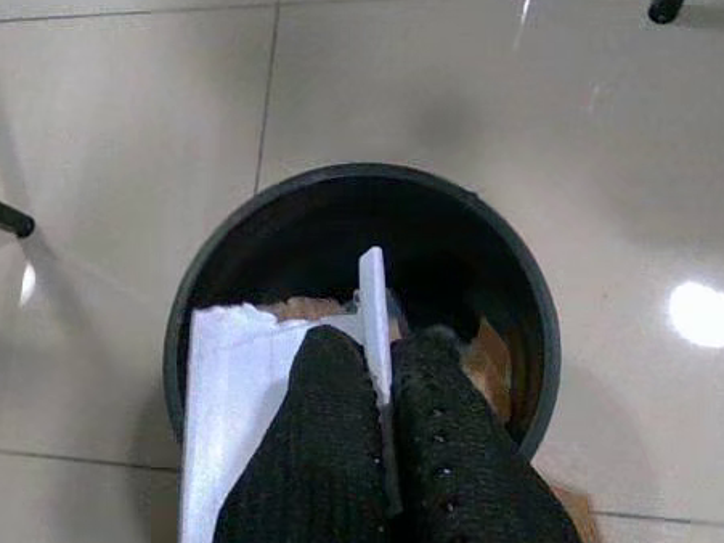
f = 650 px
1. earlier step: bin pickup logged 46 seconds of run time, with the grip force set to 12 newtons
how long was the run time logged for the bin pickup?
it was logged as 46 seconds.
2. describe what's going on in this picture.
the camera looks down at a round black bin standing on a shiny tiled floor. two dark, textured gripper fingers reach over it with a white, flat-sided piece between them, and there are some brown scraps inside. bits of dark furniture legs or similar show at the edges, and a bright light reflects off the tiles.
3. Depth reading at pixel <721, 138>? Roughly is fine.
Around 66 cm
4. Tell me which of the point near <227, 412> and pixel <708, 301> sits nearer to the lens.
The point near <227, 412>
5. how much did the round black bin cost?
i can't tell the price of the bin from a photo.
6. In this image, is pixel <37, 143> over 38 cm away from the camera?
Yes
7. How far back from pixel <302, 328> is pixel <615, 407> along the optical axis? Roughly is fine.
Around 50 cm
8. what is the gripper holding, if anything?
it looks like it's pinching a white, flat-sided piece that could be card or foam.
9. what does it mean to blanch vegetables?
boil briefly, then cool in ice water
